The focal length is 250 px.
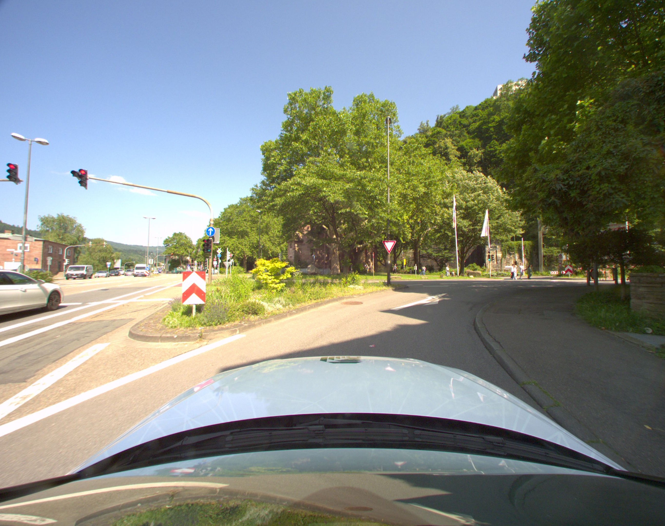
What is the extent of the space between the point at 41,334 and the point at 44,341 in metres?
1.00

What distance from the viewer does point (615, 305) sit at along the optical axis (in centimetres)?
524

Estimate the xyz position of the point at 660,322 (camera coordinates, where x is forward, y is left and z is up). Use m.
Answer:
(4.53, -5.90, -1.09)

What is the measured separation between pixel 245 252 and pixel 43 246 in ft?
119

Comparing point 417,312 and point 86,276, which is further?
point 86,276

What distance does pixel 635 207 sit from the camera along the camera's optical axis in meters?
4.84

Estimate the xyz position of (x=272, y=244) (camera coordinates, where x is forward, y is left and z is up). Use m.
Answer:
(74.39, 19.21, 5.13)

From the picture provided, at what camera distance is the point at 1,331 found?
235 inches

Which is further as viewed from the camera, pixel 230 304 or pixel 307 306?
pixel 307 306

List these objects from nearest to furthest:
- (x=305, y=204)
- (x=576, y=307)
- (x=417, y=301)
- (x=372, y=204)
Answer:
(x=576, y=307)
(x=417, y=301)
(x=305, y=204)
(x=372, y=204)

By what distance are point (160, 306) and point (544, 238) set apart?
41.1 ft

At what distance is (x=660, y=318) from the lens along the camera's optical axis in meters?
4.56

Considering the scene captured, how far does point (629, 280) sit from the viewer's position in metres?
4.89

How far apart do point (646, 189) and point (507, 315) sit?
345cm

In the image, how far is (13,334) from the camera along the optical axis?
5672 mm

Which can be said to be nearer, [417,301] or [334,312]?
[334,312]

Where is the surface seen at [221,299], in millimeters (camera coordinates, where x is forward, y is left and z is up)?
(6806, 3165, -1035)

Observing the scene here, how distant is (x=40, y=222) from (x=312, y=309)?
8654 cm

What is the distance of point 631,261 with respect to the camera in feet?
33.2

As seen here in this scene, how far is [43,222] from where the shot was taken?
194ft

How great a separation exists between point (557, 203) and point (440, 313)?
3949 mm

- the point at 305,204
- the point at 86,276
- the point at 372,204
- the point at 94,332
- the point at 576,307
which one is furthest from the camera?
the point at 86,276

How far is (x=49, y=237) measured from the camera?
186 feet
